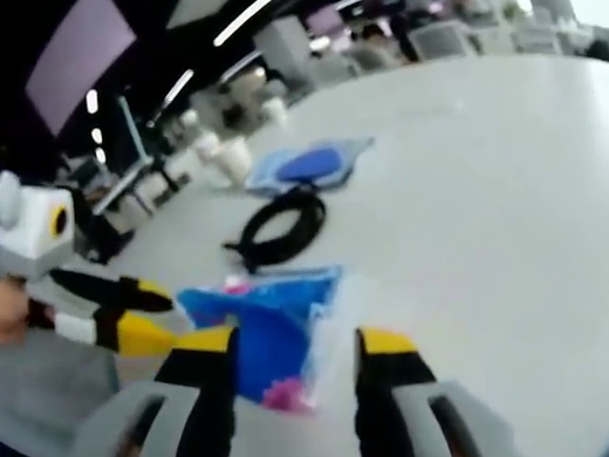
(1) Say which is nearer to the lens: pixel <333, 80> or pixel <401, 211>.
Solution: pixel <401, 211>
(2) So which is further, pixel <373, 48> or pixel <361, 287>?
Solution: pixel <373, 48>
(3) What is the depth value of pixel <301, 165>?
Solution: ~14.2 inches
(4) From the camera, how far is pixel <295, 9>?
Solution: ~132.5 inches
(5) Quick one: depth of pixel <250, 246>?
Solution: ~9.8 inches
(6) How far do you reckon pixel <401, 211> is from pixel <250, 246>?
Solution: ~5.9 inches
